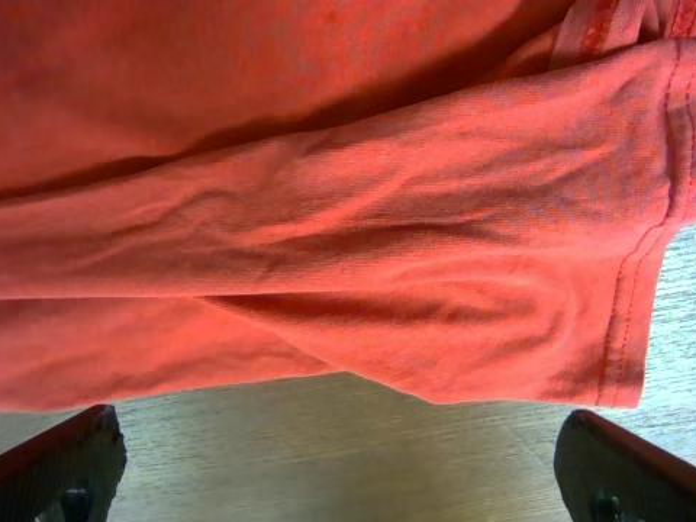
gripper translation to the red-orange cotton T-shirt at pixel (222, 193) (centimeters)	5 to the left, 2 up, 11 forward
